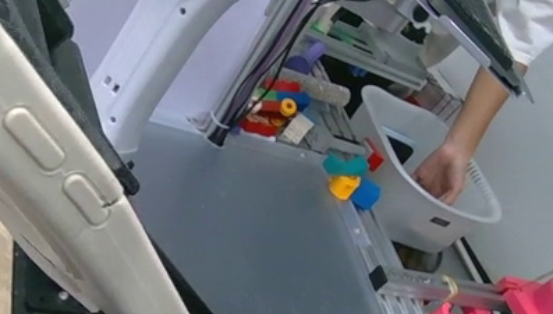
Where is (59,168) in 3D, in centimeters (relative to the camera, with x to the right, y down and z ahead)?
(-3.1, 0.2, 8.3)

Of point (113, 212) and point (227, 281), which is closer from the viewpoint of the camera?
point (113, 212)

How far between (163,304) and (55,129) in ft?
0.167

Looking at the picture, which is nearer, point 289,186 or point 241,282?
point 241,282

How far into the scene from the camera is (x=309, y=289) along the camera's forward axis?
0.792m

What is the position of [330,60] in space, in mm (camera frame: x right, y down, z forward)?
(117, -214, 1428)

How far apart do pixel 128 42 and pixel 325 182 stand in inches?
22.52

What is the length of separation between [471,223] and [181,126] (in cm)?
63.5

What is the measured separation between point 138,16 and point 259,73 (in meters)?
0.401

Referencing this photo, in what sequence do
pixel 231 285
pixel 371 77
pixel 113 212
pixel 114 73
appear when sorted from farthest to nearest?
1. pixel 371 77
2. pixel 231 285
3. pixel 114 73
4. pixel 113 212

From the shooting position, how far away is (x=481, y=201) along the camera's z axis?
128.4 cm

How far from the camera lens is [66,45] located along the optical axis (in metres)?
0.198

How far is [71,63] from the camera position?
0.623 feet

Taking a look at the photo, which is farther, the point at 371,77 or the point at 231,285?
the point at 371,77

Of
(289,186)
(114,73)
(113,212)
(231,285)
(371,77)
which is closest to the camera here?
(113,212)

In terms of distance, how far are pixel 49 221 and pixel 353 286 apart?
79.6cm

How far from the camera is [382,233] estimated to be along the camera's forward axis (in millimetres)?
988

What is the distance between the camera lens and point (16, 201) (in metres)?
0.085

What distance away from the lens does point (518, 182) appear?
2.667 m

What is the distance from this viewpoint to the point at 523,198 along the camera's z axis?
2.631 metres

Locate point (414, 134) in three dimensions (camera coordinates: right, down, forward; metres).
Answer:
(0.308, -0.046, 1.434)

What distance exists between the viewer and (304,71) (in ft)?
3.934

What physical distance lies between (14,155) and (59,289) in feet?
1.768
